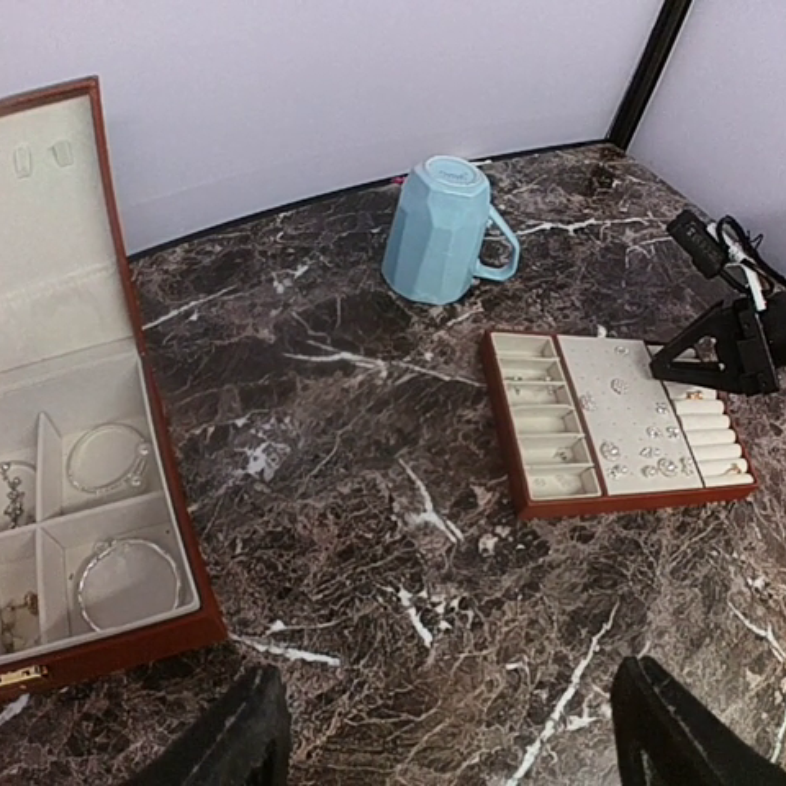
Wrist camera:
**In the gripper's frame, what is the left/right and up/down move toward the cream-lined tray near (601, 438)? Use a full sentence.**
Aligning the claw with the cream-lined tray near (601, 438) in the gripper's own frame takes 4.5 inches to the right and 4.1 inches down.

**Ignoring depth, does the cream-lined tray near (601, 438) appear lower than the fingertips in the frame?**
No.

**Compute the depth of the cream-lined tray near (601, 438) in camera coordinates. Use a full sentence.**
From where the picture was taken, the cream-lined tray near (601, 438) is about 15.8 inches away.

